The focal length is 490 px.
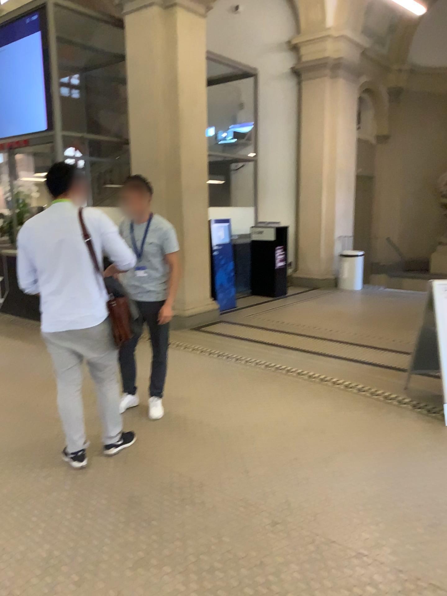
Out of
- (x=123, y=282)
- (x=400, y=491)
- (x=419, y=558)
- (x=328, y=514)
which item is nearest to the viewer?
(x=419, y=558)

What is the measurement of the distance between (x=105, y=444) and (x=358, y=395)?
2.09 metres

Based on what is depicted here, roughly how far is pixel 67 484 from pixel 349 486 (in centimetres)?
159

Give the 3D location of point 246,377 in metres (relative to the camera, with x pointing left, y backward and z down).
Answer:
(-0.21, -4.55, 0.75)

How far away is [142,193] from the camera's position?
3.43m

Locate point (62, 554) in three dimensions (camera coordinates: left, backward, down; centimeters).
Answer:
(73, -223, 117)

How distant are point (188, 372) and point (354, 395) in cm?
155

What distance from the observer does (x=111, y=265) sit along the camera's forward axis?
2.89 meters

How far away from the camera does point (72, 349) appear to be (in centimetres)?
287

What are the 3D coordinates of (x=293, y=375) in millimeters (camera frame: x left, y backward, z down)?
(-635, -4551, 724)

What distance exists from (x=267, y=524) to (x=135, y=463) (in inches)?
38.0

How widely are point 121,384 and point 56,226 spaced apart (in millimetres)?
1703

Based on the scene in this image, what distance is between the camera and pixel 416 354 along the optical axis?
14.4 ft

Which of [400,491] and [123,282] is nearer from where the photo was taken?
[400,491]

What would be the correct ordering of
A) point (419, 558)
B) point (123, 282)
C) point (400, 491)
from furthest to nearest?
point (123, 282) > point (400, 491) > point (419, 558)

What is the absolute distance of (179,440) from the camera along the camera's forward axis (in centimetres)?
333

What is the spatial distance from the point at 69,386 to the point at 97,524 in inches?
32.8

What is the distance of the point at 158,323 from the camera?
3607 mm

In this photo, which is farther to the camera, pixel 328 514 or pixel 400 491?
pixel 400 491

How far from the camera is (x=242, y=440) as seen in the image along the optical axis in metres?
3.33

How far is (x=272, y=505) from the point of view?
2590 mm

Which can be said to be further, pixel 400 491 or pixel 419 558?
pixel 400 491

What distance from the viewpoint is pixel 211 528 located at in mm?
2402
